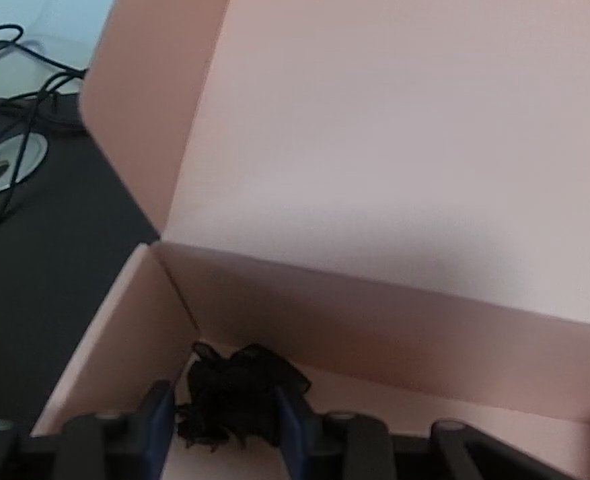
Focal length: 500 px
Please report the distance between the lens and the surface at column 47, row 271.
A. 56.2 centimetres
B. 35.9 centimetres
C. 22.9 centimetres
C.
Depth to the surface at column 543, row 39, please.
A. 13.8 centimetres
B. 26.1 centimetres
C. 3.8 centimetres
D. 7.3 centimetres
A.
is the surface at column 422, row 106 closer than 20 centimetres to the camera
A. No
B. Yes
B.
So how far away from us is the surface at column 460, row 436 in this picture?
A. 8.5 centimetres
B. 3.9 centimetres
A.
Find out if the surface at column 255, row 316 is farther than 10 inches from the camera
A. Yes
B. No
B.
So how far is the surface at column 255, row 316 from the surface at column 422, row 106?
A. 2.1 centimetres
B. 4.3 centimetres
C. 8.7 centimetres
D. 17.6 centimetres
C.
